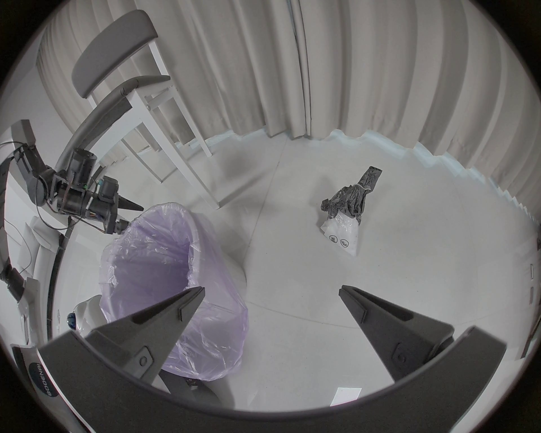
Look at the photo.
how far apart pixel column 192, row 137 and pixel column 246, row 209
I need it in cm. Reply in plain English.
The distance separating pixel column 192, row 137 and pixel column 246, row 209 is roughly 74.1 cm.
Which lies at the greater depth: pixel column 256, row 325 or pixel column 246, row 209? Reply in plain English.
Between pixel column 256, row 325 and pixel column 246, row 209, the more distant from the lens is pixel column 246, row 209.
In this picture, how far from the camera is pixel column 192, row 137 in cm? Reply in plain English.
The z-distance from the camera to pixel column 192, row 137 is 81.6 cm.
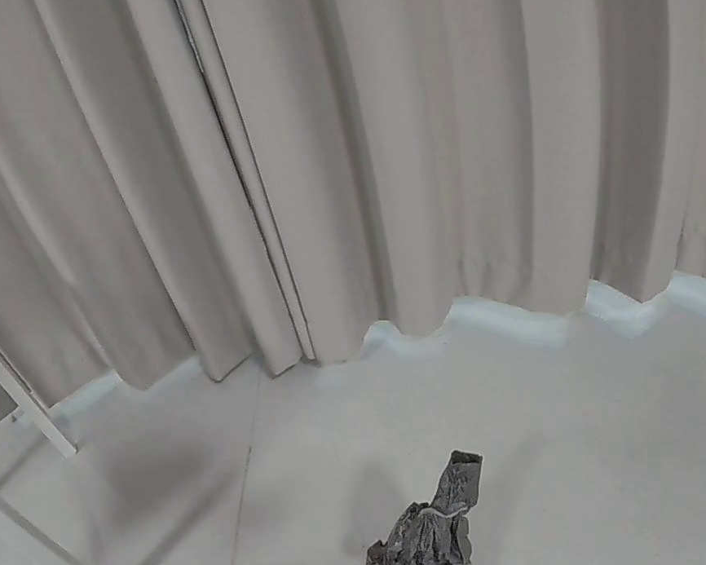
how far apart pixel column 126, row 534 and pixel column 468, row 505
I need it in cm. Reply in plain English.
The distance separating pixel column 126, row 534 and pixel column 468, row 505 is roughly 49.3 cm.
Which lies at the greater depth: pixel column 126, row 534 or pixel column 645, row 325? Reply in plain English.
Between pixel column 126, row 534 and pixel column 645, row 325, the more distant from the lens is pixel column 645, row 325.
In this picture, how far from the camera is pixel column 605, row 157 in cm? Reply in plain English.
The z-distance from the camera to pixel column 605, row 157 is 62.9 cm.
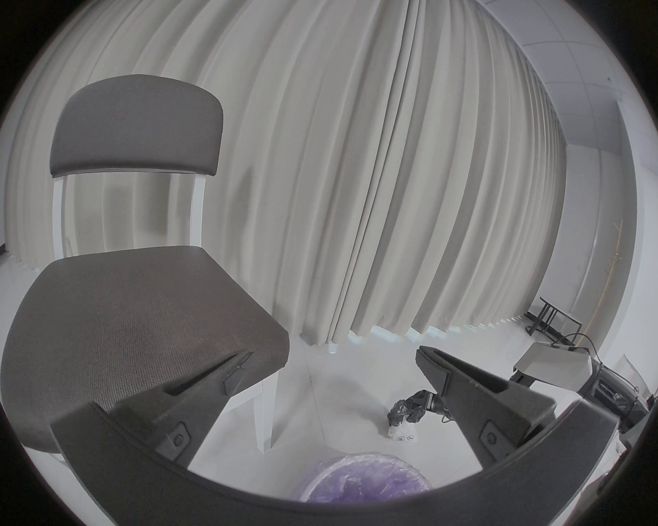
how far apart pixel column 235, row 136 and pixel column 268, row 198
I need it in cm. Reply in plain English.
The distance separating pixel column 235, row 136 and pixel column 268, row 198 is roughly 26.6 cm.
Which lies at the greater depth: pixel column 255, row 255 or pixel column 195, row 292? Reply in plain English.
Between pixel column 255, row 255 and pixel column 195, row 292, the more distant from the lens is pixel column 255, row 255.
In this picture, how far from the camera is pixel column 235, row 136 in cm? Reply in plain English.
The z-distance from the camera to pixel column 235, row 136 is 47.9 cm.
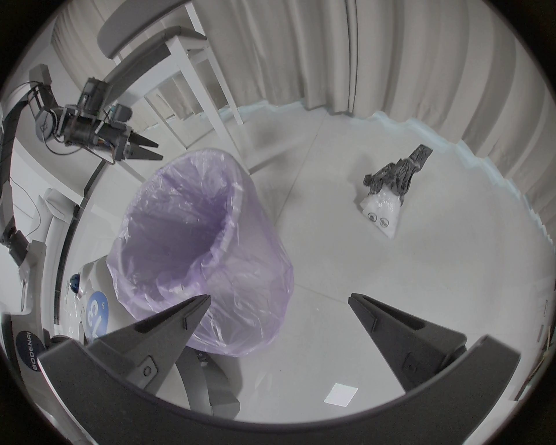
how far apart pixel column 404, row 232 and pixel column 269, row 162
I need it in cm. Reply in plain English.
The distance separating pixel column 404, row 232 and pixel column 269, row 162 is roughly 45.2 cm.
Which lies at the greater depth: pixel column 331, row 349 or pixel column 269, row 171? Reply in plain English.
Between pixel column 331, row 349 and pixel column 269, row 171, the more distant from the lens is pixel column 269, row 171.
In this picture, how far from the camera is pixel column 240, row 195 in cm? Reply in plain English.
The z-distance from the camera to pixel column 240, row 195 is 14.6 cm.
